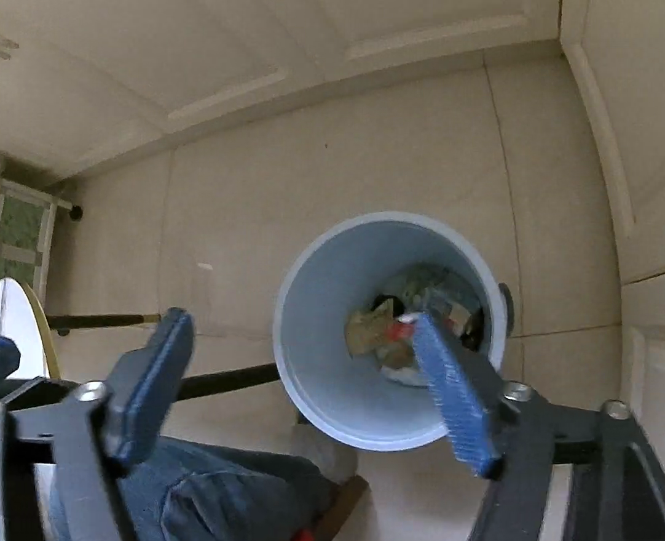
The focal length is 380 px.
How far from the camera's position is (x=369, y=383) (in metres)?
0.522

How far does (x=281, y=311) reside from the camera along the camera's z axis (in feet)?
1.350

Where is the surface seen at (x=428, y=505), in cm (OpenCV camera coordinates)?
(17.7, 42.6, 57.3)

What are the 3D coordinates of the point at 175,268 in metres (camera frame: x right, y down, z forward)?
(-0.367, 0.001, 0.838)

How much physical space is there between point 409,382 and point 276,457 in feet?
0.732

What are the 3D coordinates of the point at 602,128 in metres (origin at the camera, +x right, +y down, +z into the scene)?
(0.416, -0.193, 0.437)

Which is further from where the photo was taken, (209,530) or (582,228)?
(582,228)

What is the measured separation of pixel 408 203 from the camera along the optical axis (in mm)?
645

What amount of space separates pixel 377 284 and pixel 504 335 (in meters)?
0.252

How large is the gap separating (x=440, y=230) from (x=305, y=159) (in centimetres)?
42.5

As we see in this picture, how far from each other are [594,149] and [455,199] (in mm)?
275

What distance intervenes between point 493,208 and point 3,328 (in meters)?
0.756

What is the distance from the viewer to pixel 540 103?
0.557m

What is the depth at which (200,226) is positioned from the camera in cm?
82.0

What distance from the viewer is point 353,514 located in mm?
617

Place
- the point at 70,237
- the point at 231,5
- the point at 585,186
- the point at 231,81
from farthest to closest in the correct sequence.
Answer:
the point at 70,237
the point at 231,81
the point at 585,186
the point at 231,5

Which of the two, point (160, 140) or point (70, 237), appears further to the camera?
point (70, 237)

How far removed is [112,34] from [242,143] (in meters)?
0.400

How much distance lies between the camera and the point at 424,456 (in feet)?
1.932

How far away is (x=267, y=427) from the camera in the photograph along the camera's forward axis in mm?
694

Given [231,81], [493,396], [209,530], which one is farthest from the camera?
[231,81]

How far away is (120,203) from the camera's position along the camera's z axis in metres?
0.955

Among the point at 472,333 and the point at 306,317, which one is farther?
the point at 472,333
